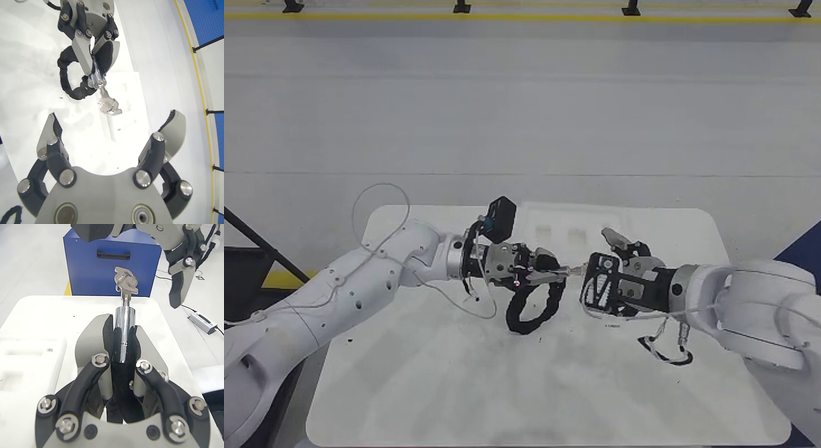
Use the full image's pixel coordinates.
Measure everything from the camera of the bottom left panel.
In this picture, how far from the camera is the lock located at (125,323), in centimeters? 11.9 centimeters.
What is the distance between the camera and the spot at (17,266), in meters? 2.100 meters.
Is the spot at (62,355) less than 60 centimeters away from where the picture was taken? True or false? True.
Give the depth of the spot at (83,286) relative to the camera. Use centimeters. 71.1 centimeters.
